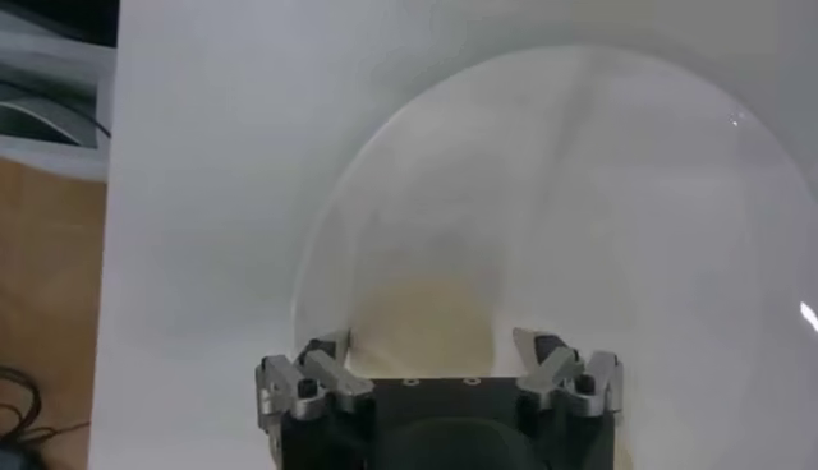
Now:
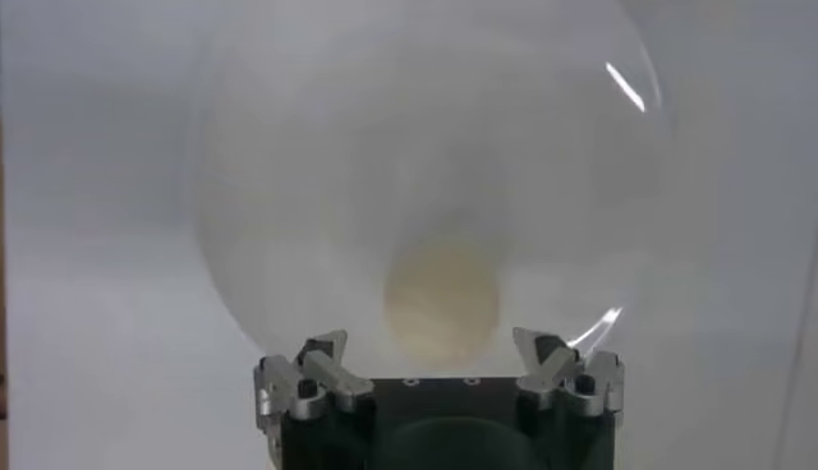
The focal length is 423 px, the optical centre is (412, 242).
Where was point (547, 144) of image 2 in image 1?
[695, 285]
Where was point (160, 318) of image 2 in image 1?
out of view
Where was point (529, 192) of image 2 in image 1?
[672, 339]
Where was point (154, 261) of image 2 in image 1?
[248, 418]
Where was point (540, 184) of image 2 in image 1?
[685, 330]
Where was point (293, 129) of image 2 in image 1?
[408, 273]
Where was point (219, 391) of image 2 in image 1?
out of view
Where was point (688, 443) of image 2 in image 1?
out of view
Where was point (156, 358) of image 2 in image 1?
out of view
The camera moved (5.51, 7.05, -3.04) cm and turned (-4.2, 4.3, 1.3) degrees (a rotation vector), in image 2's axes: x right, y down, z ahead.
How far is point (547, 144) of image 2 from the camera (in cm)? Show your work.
Same point in image 1: (695, 285)
Lens distortion: small
With the camera's turn undone = (695, 285) rotated by (4.2, -4.3, -1.3) degrees = (651, 247)
Disparity in x = 651 - 547 = 104 px
Pixels from centre = 651 - 412 = 239 px
Depth = (focal length * move right - pixels from centre * move ahead) / disparity = (423 * 5.51 - 239 * (-3.04)) / 104 = (2330.73 - (-726.56)) / 104 = 3057.29 / 104 = 29.4 cm
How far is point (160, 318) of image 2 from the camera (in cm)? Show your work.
Same point in image 1: out of view, so can't triangulate
Depth by eye ≈ 26.5 cm
